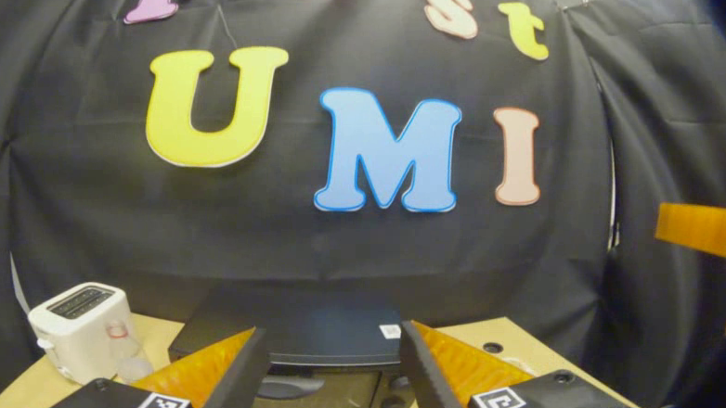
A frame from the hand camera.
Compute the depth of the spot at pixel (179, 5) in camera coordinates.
Maybe 0.521 m.
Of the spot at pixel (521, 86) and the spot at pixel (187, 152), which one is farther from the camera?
The spot at pixel (521, 86) sits farther back.
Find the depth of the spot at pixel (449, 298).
Around 0.765 m.
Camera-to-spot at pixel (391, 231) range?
The spot at pixel (391, 231) sits about 0.708 m away.
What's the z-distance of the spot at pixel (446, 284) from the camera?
It's 0.755 m away.
